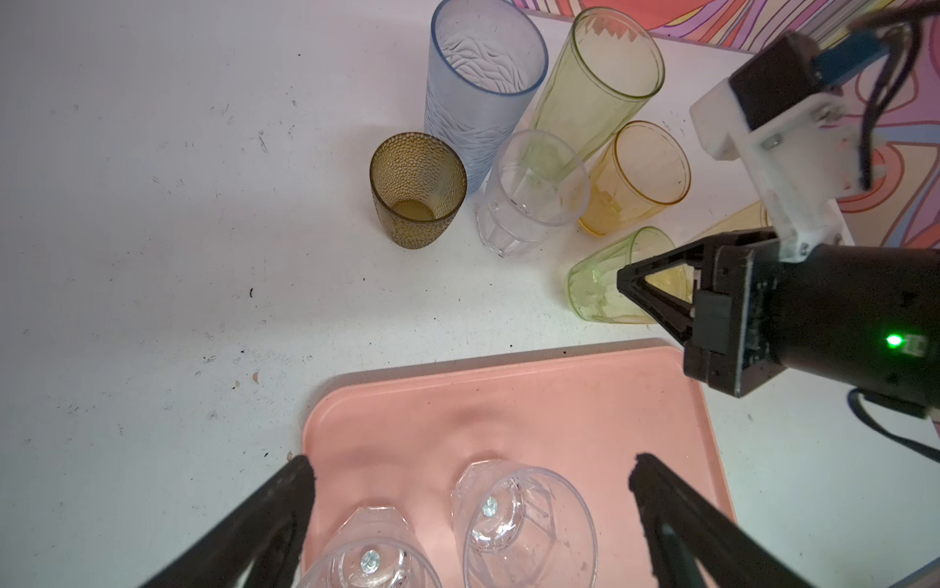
The axial distance from the jaws to the salmon-pink plastic tray at [569, 415] is 165 mm.
I need to move sideways to line up with the salmon-pink plastic tray at [569, 415], and the move is 94 mm to the right.
